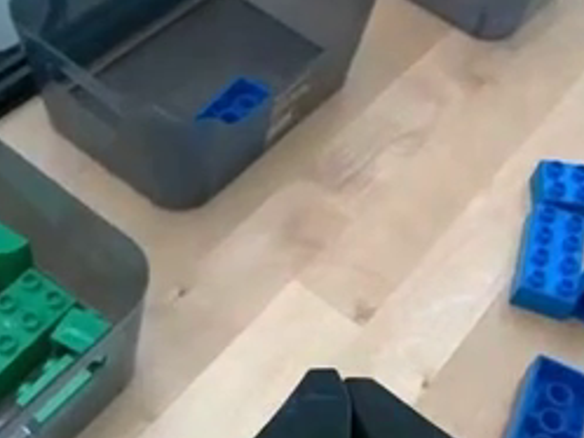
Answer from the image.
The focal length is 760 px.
Q1. The spot at pixel [489, 263] — depth?
(1) 9.4 centimetres (2) 20.6 centimetres (3) 98.1 centimetres (4) 44.9 centimetres
A1. (4)

Q2. Say the depth of the spot at pixel [202, 300].
(1) 26.4 centimetres (2) 41.0 centimetres
A2. (2)

Q3. Where along the depth axis is the spot at pixel [364, 50], counting from the camera?
(1) 55.0 centimetres (2) 30.5 centimetres
A3. (1)

Q4. Guess how far the spot at pixel [245, 5] is from the lens.
(1) 56.0 centimetres (2) 26.8 centimetres
A4. (1)

Q5. What's the camera's distance to the spot at pixel [371, 108]?
(1) 51.4 centimetres (2) 24.9 centimetres
A5. (1)

Q6. distance camera the spot at pixel [390, 3]
(1) 30.1 centimetres (2) 15.5 centimetres (3) 58.5 centimetres
A6. (3)

